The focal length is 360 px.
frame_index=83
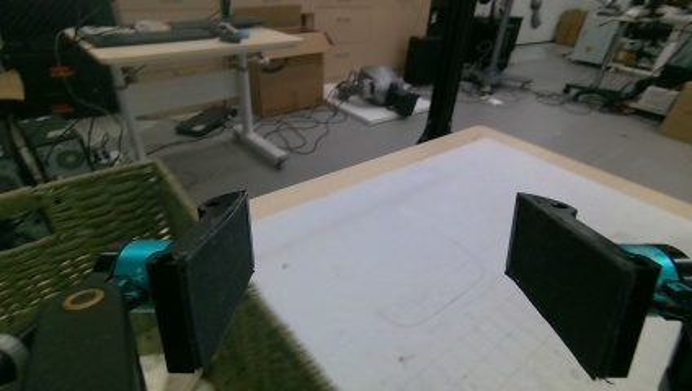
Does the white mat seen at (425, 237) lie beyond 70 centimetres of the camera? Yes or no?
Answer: No
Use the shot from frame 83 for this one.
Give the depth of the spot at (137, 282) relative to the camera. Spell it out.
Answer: Seven centimetres
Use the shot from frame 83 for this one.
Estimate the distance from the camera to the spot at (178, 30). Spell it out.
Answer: One hundred forty-eight centimetres
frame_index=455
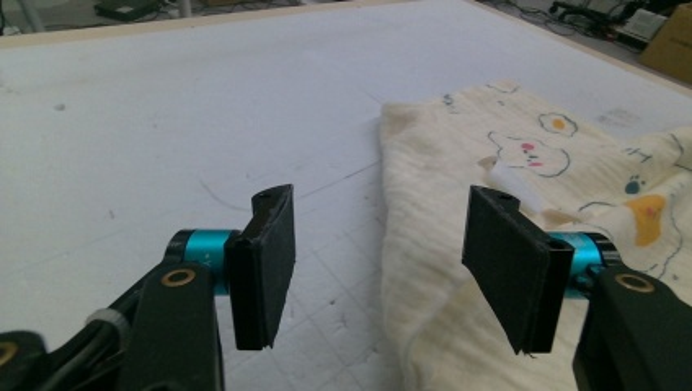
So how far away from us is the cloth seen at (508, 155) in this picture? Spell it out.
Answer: Twenty-four centimetres
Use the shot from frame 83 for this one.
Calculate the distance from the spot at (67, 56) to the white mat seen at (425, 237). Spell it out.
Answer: Two hundred forty-seven centimetres
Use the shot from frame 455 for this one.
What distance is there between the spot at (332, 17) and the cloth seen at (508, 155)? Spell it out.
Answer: Twenty-six centimetres
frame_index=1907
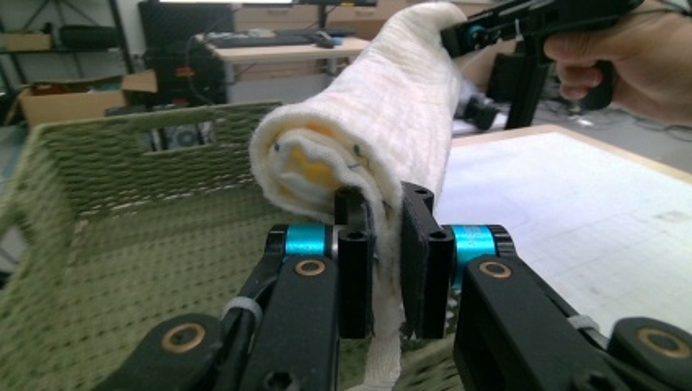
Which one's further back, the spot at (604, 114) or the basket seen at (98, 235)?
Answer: The spot at (604, 114)
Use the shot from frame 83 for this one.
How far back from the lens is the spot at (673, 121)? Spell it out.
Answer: Two hundred forty-nine centimetres
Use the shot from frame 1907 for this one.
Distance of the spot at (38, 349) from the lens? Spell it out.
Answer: Twenty-six centimetres
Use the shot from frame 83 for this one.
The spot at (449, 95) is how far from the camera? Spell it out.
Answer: One hundred forty-eight centimetres
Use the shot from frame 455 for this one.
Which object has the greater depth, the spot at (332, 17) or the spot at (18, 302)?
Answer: The spot at (332, 17)
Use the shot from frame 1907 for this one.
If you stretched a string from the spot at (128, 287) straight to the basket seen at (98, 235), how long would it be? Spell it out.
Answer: Ten centimetres
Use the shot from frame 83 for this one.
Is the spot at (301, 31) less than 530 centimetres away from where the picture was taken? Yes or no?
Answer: Yes
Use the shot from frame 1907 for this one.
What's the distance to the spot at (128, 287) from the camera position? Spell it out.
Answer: Thirty-three centimetres
